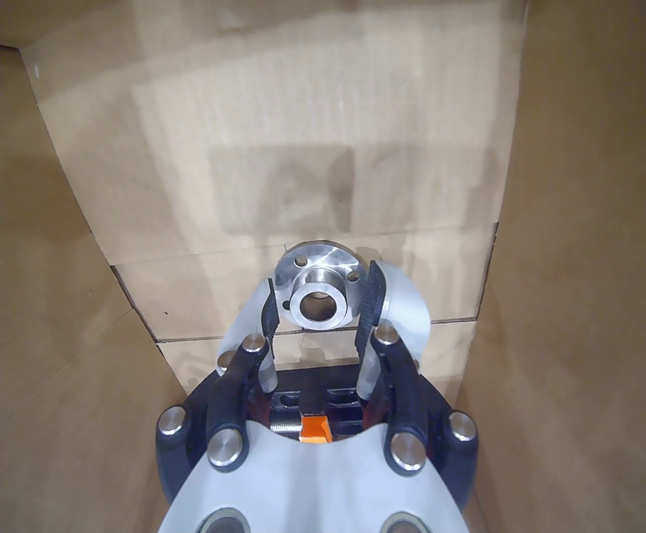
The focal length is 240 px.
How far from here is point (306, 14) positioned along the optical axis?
9.0cm
